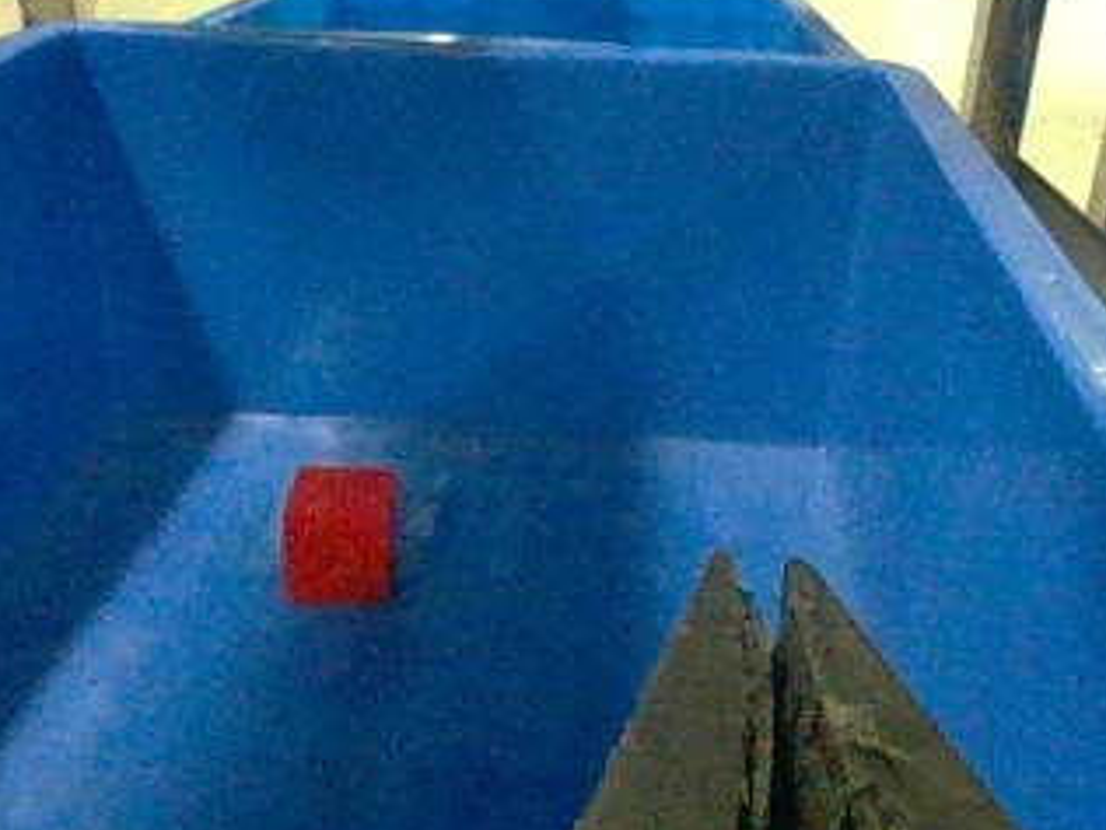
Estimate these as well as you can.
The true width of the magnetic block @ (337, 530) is 3.9 centimetres.
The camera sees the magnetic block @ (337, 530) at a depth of 47.1 centimetres.
